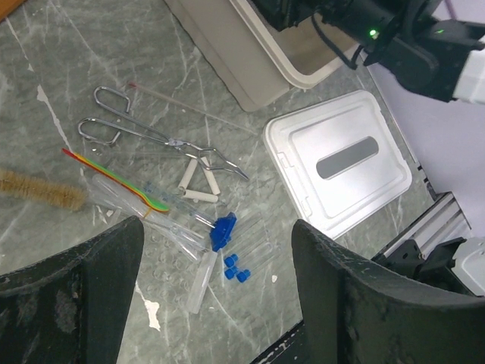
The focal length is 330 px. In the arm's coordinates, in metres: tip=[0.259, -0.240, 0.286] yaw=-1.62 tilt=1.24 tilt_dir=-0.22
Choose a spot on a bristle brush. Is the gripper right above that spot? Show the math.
Bristle brush: at (35, 190)
Going straight down, the gripper lands at: (122, 262)
Error right in the picture ~ -0.102 m
Error up in the picture ~ 0.069 m
Picture right, in the arm's axes = (cos(yaw), sin(yaw)) = (cos(-1.62), sin(-1.62)) = (-0.049, -0.999)
Picture up, in the arm's axes = (-sin(yaw), cos(yaw)) = (0.999, -0.049)
Move = error right * picture right + error up * picture up = -0.102 * (-0.049, -0.999) + 0.069 * (0.999, -0.049) = (0.074, 0.099) m
New position = tip + move = (0.259, -0.240) + (0.074, 0.099) = (0.333, -0.141) m
Distance to move = sqrt(0.074**2 + 0.099**2) = 0.124 m
Lined up (within 0.02 m)? 0.124 >= 0.02, so no
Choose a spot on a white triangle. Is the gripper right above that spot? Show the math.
White triangle: at (201, 182)
Going straight down, the gripper lands at: (122, 262)
Error right in the picture ~ 0.095 m
Error up in the picture ~ 0.113 m
Picture right, in the arm's axes = (cos(yaw), sin(yaw)) = (cos(-1.62), sin(-1.62)) = (-0.049, -0.999)
Picture up, in the arm's axes = (-sin(yaw), cos(yaw)) = (0.999, -0.049)
Move = error right * picture right + error up * picture up = 0.095 * (-0.049, -0.999) + 0.113 * (0.999, -0.049) = (0.108, -0.100) m
New position = tip + move = (0.259, -0.240) + (0.108, -0.100) = (0.367, -0.340) m
Distance to move = sqrt(0.108**2 + (-0.100)**2) = 0.147 m
Lined up (within 0.02 m)? 0.147 >= 0.02, so no
